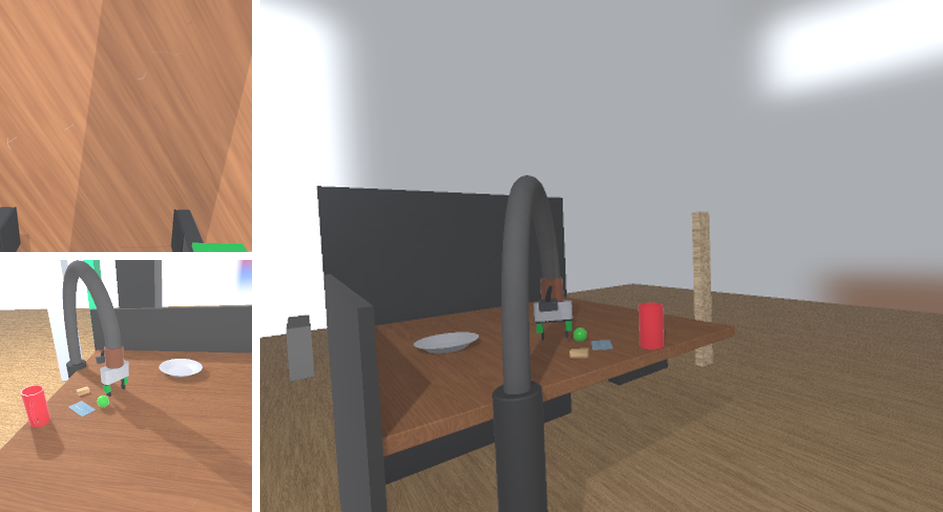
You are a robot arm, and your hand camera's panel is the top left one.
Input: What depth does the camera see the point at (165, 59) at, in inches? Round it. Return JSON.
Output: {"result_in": 4}
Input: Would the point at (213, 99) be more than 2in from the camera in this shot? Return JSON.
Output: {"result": true}
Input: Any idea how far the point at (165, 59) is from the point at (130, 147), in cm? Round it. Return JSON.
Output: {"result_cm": 4}
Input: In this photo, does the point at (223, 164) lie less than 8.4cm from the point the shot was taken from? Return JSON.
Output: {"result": false}
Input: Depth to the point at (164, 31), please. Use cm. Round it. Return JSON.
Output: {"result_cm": 10}
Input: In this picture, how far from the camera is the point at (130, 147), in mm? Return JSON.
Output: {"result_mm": 116}
